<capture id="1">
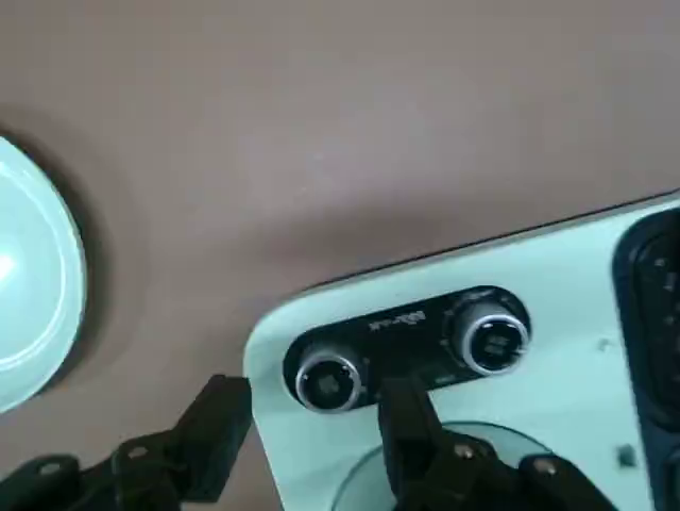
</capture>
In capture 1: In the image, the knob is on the right.
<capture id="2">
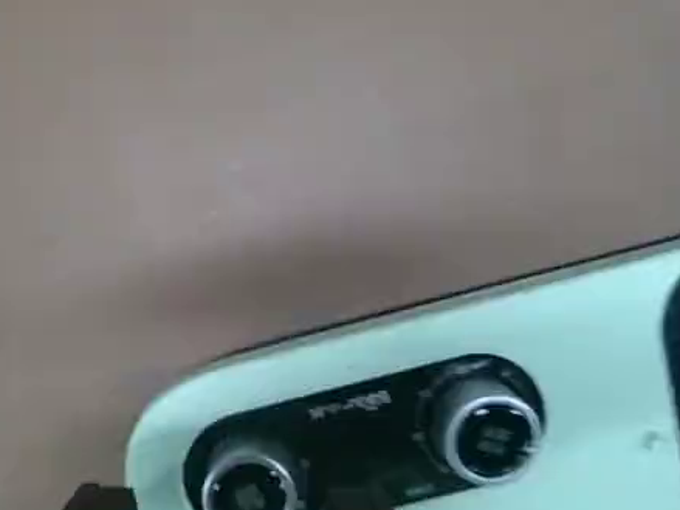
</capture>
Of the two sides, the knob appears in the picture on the right.
